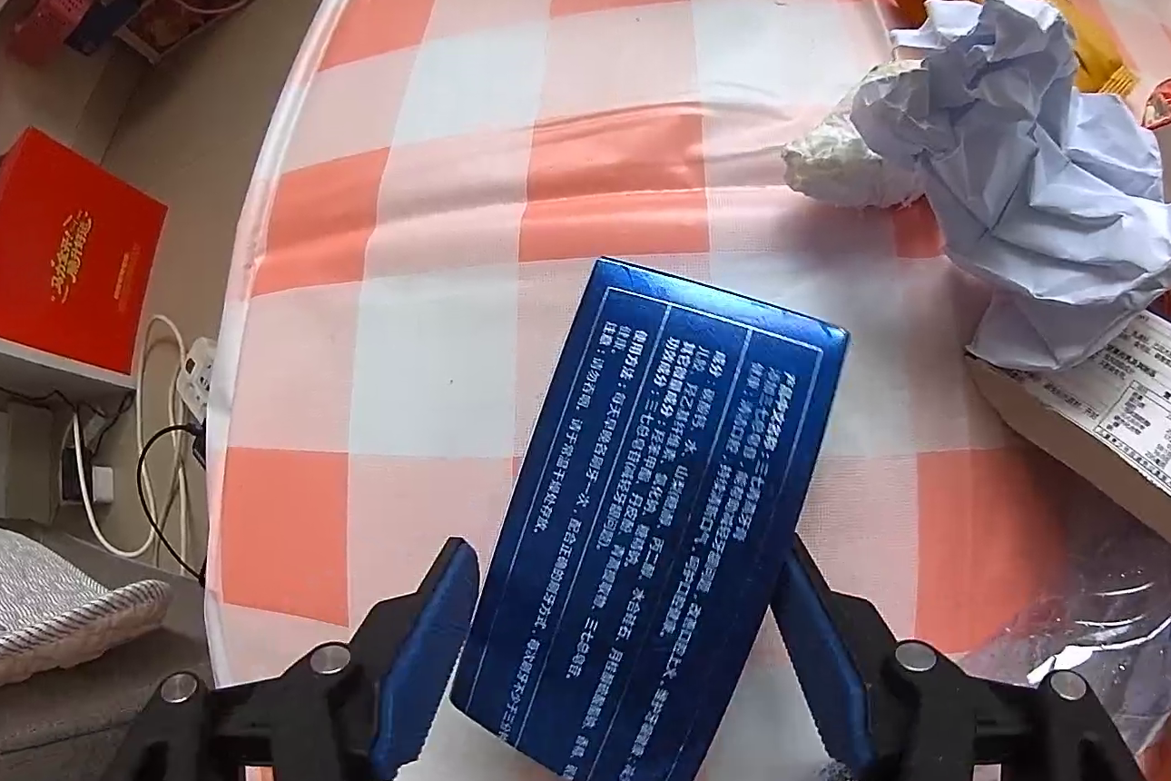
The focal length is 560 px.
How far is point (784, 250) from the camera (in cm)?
15.0
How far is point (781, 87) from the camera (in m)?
0.157
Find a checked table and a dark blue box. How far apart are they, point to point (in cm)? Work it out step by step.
Checked table: at (489, 108), depth ~ 17.3 cm
Dark blue box: at (661, 497), depth ~ 10.5 cm
Gap across the image ~ 13.4 cm
Depth gap = 17.3 - 10.5 = 6.8 cm
Total distance = sqrt(gap across the image**2 + depth gap**2) = sqrt(13.4**2 + 6.8**2) = 15.0 cm
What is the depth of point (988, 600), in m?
0.126
